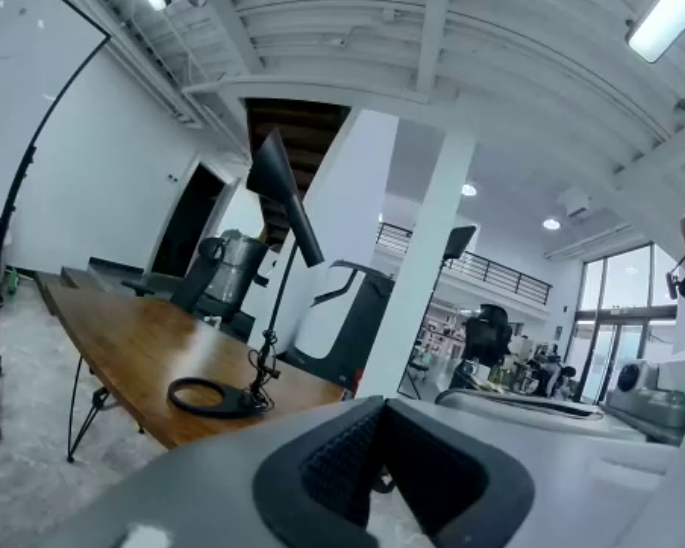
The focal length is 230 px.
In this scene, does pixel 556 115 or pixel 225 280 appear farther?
pixel 225 280

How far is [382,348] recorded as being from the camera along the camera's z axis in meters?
1.254

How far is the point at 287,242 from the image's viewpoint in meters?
1.758

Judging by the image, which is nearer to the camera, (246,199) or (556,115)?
(556,115)

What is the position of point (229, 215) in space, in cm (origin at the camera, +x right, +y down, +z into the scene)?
(-204.4, -104.9, 401.6)

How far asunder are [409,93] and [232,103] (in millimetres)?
2174

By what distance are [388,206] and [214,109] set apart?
5333mm

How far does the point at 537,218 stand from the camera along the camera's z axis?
5353mm

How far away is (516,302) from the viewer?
6.156m

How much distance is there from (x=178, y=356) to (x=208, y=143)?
14.909ft

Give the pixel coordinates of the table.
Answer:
(129, 342)

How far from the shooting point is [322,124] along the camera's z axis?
7.942 ft

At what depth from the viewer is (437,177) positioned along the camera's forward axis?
4.559 ft

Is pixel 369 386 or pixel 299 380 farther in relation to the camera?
pixel 369 386

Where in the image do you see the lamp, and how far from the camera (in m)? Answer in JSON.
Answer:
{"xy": [299, 220], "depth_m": 0.532}

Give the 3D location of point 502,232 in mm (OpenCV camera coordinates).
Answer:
(5475, -1553, 6695)

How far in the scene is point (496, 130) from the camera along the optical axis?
1486 millimetres

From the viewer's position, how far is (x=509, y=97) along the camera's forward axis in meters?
1.302

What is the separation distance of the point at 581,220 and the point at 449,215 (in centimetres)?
681.9
